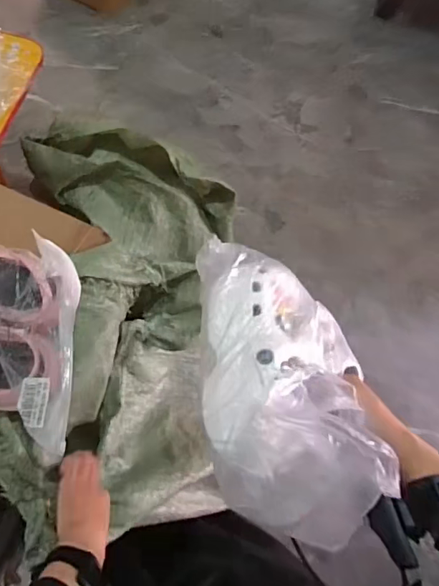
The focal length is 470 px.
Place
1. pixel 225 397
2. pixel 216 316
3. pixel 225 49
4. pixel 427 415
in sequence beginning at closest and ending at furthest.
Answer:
pixel 225 397 → pixel 216 316 → pixel 427 415 → pixel 225 49

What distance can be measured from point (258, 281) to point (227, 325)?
7.1 cm

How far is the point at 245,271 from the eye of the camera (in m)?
0.563

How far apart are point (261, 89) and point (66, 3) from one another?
837 mm

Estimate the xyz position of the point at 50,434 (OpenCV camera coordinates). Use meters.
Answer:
(-0.213, 0.172, 0.576)

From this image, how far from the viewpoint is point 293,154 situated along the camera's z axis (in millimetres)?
1644

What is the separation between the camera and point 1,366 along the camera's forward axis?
52.8cm

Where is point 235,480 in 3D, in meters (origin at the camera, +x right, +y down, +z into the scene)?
(0.006, 0.161, 0.455)

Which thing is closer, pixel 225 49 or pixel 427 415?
pixel 427 415

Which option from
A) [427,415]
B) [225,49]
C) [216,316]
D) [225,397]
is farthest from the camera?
[225,49]

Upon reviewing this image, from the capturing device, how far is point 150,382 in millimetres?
877

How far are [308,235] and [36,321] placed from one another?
1.113 meters

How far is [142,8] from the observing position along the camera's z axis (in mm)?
1648

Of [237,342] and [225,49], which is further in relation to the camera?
[225,49]

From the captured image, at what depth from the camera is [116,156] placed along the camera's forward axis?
860 millimetres

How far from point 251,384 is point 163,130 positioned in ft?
4.340

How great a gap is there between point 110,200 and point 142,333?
314 mm

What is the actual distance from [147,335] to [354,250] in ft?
3.028

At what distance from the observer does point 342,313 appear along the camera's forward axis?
150.2cm

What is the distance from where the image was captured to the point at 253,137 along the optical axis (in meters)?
1.638

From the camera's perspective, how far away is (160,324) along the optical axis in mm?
818

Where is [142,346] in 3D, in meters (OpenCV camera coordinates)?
(-0.140, 0.088, 0.820)
